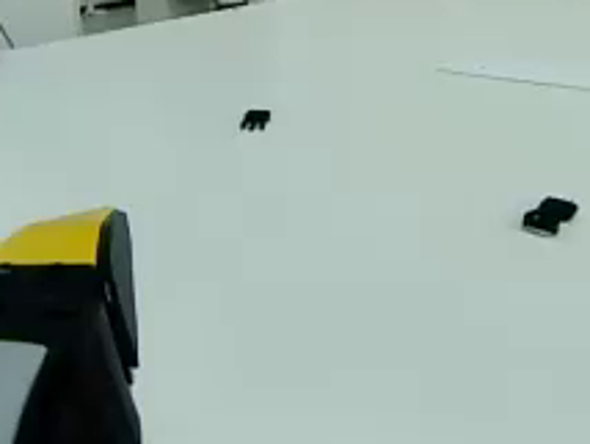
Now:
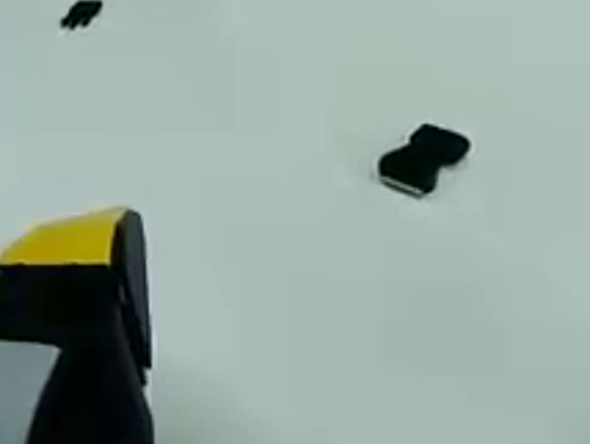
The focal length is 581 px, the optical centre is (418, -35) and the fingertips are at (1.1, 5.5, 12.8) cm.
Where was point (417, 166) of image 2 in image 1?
[546, 220]
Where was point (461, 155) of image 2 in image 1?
[572, 214]
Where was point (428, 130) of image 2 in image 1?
[550, 201]
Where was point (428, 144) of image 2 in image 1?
[551, 208]
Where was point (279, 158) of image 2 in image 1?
[444, 219]
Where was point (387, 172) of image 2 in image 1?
[527, 223]
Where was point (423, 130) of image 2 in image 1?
[547, 201]
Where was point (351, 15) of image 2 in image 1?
[472, 132]
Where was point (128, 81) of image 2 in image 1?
[312, 171]
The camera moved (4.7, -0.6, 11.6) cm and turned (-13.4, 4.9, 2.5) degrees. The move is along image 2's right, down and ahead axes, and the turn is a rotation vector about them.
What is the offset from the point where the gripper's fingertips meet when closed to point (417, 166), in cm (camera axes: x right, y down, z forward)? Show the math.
Match in image 1: (546, 220)
Lens distortion: too large to triangulate
Depth ≈ 19.0 cm
Right of the camera ≈ 0.0 cm
Down from the camera ≈ 6.9 cm
Offset = (right, down, depth) - fingertips = (0.0, 6.9, 19.0) - (1.1, 5.5, 12.8) = (-1.1, 1.4, 6.2) cm
Between the fingers? no
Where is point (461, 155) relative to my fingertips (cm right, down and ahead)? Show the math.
Match in image 1: (572, 214)
Lens distortion: too large to triangulate
Depth ≈ 19.9 cm
Right of the camera ≈ 1.5 cm
Down from the camera ≈ 6.8 cm
Offset = (right, down, depth) - fingertips = (1.5, 6.8, 19.9) - (1.1, 5.5, 12.8) = (0.4, 1.3, 7.1) cm
Between the fingers? no
